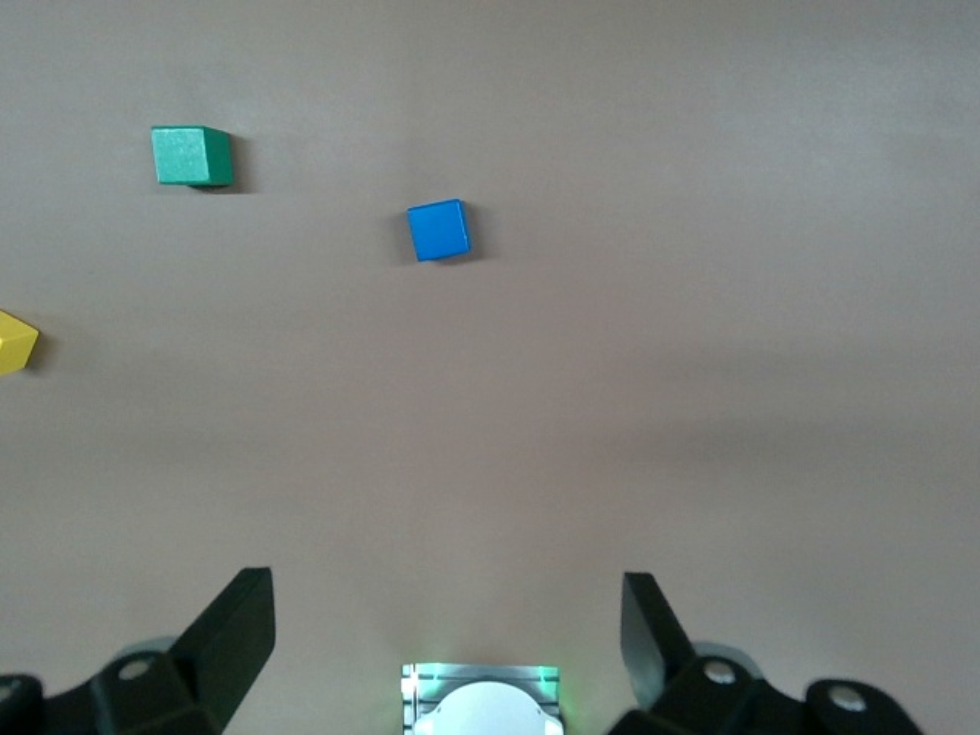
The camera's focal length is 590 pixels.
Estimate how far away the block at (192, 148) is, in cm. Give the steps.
Real span: about 5.1 cm
Opposite edges: (192, 126), (192, 186)
Span in pixels = 186 - 126 = 60 px
Depth = focal length * real span / span in pixels = 590 * 5.1 / 60 = 50.1 cm
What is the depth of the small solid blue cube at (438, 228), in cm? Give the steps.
Real span: about 5.1 cm
Opposite edges: (434, 202), (443, 258)
Span in pixels = sqrt((443 - 434)^2 + (258 - 202)^2) = 57 px
Depth = focal length * real span / span in pixels = 590 * 5.1 / 57 = 52.8 cm
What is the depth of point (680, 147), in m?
0.57
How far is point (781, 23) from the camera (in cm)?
54.2
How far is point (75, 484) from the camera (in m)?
0.66
